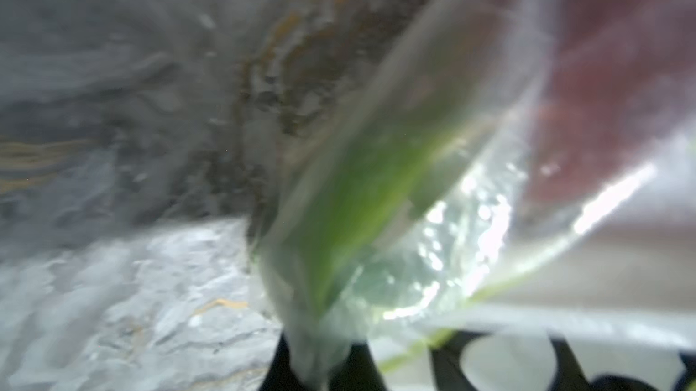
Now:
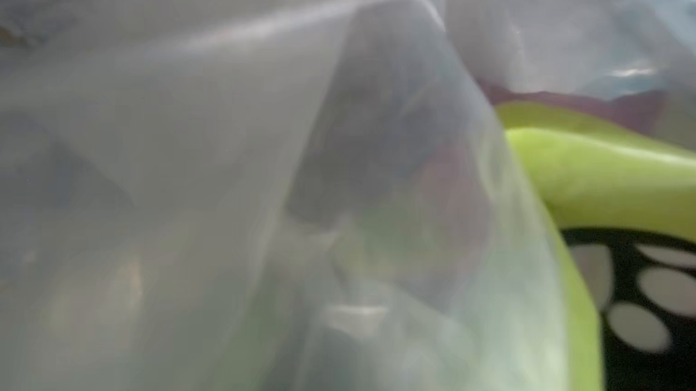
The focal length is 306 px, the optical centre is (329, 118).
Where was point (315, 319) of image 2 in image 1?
moved
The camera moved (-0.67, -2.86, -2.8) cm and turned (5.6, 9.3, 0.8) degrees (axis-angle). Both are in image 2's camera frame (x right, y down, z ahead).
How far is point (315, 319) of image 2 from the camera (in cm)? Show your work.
In image 1: it moved, so can't triangulate
Depth ~ 7.4 cm
